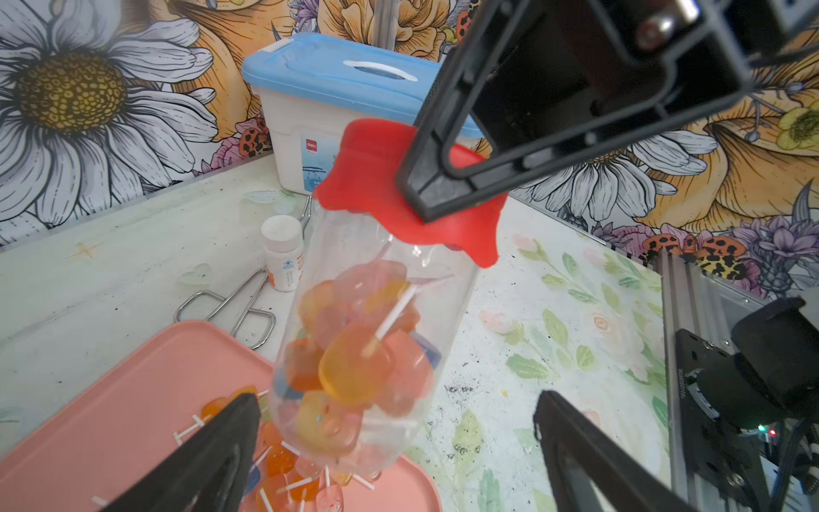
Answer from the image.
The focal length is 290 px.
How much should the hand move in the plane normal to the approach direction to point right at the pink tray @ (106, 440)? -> Left: 238 mm, then down: 147 mm.
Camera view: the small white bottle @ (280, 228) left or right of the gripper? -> Left.
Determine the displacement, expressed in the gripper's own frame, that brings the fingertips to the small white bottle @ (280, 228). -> Left: 133 mm, then down: 37 mm, then forward: 229 mm.
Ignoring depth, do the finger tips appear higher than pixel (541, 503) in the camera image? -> Yes.
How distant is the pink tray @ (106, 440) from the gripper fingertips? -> 291 mm.
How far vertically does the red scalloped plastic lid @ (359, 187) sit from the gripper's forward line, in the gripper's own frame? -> Up: 64 mm.
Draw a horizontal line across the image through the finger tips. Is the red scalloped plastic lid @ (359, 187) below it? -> No.
